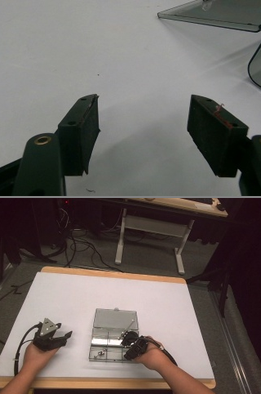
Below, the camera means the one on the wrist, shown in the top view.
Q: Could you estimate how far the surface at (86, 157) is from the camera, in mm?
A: The camera is 75 millimeters from the surface at (86, 157).
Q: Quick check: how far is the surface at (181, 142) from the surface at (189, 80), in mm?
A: They're about 60 millimeters apart.
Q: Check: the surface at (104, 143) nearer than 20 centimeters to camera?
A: Yes
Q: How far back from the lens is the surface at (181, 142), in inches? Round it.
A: It's roughly 5 inches from the lens.
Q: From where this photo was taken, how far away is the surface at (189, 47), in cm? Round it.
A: Around 18 centimeters.
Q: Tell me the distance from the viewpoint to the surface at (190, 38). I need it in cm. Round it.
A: Roughly 19 centimeters.
